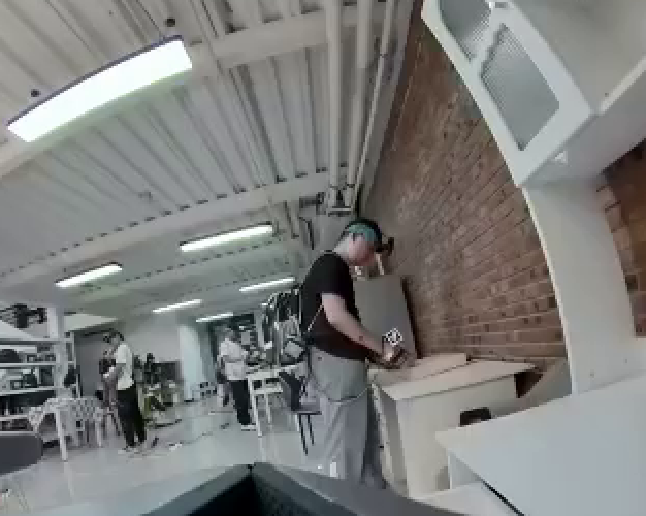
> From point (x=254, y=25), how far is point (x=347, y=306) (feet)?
I'd say 5.9 ft.
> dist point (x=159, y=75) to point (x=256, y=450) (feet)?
I'd say 10.7 ft.
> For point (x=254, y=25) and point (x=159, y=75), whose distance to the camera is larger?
Point (x=254, y=25) sits farther back.
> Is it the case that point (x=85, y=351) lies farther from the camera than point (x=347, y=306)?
yes
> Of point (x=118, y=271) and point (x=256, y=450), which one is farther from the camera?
Point (x=118, y=271), by depth.
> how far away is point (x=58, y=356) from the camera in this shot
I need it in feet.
Depth: 11.3 ft.
